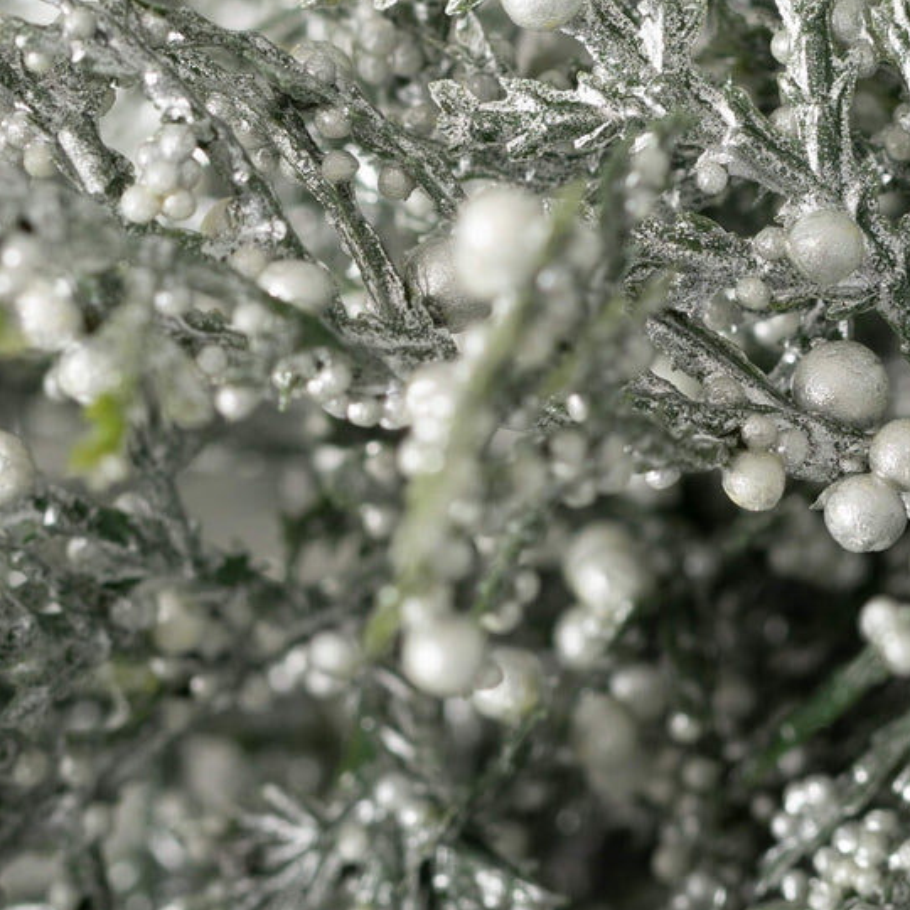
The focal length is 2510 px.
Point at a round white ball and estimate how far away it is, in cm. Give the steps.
Location: (497, 240)
Opposite edges: (476, 297), (519, 189)
Apparent size = √((519 − 476)² + (297 − 189)²) = 116 px
Physical size ≈ 1.0 cm
Distance from the camera = focal length × physical size / apparent size = 2510 × 1.0 / 116 = 21.6 cm
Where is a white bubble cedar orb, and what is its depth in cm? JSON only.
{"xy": [841, 383], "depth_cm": 24.3}
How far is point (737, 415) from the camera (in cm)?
24.1
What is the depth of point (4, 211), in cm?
22.0
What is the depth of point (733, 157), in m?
0.243
